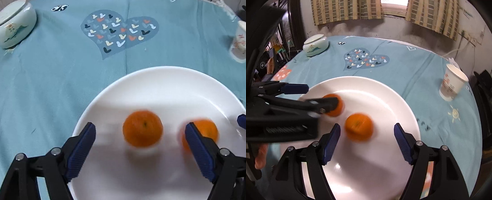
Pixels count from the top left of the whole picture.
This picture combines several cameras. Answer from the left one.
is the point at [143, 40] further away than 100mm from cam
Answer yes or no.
Yes

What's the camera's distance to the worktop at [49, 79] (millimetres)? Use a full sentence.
From the lens, the worktop at [49, 79] is about 207mm away.

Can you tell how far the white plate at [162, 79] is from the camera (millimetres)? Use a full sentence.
The z-distance from the camera to the white plate at [162, 79] is 179mm.

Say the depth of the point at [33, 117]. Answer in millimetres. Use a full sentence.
The point at [33, 117] sits 181mm from the camera.

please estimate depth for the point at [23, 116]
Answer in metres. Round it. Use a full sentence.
Along the camera's viewing axis, the point at [23, 116] is 0.18m out.

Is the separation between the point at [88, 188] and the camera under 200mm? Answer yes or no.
Yes

